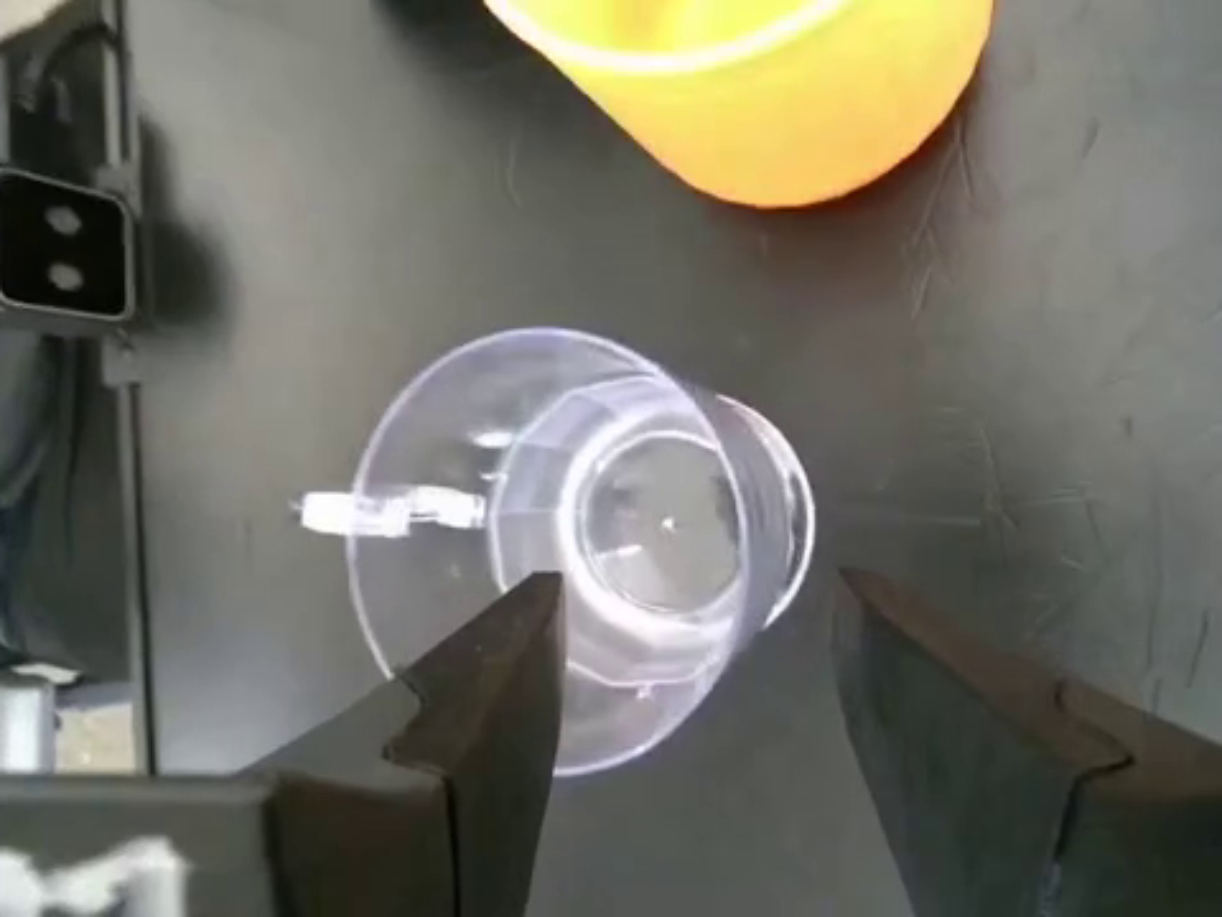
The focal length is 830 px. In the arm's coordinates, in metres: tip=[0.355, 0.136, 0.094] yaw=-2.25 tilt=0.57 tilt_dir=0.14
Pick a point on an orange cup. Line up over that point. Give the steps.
Orange cup: pixel (767, 77)
Going straight down, the gripper lands at: (833, 546)
Error right in the picture: about 0.005 m (measured parallel to the ground, though from here the point appears left of the landing spot)
Error up in the picture: about 0.076 m
Picture right, in the arm's axes = (cos(yaw), sin(yaw)) = (cos(-2.25), sin(-2.25)) = (-0.628, -0.778)
Picture up, in the arm's axes = (-sin(yaw), cos(yaw)) = (0.778, -0.628)
Move = error right * picture right + error up * picture up = 0.005 * (-0.628, -0.778) + 0.076 * (0.778, -0.628) = (0.056, -0.052) m
Target = tip + move = (0.355, 0.136) + (0.056, -0.052) = (0.411, 0.084) m
Distance to move = sqrt(0.056^2 + (-0.052)^2) = 0.076 m
Lined up already (within 0.02 m)? 0.076 >= 0.02, so no
